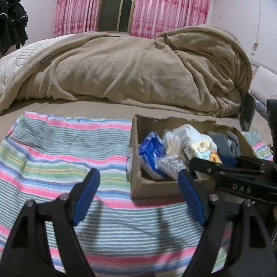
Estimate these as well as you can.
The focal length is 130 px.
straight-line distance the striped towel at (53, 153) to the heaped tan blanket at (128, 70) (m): 0.311
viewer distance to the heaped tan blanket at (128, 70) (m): 0.363
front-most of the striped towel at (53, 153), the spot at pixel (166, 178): spot at pixel (166, 178)
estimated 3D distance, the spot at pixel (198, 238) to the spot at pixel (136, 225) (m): 0.100
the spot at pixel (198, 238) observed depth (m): 0.136
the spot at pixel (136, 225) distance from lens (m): 0.142
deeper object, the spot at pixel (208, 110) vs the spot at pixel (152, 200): spot at pixel (208, 110)
